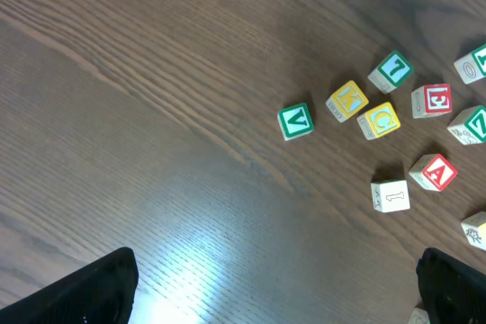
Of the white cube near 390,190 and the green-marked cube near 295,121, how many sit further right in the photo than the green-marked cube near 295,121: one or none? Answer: One
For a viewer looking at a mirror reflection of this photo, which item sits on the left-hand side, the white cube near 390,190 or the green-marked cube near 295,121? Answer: The white cube
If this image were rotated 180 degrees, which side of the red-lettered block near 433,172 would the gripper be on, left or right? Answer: Right
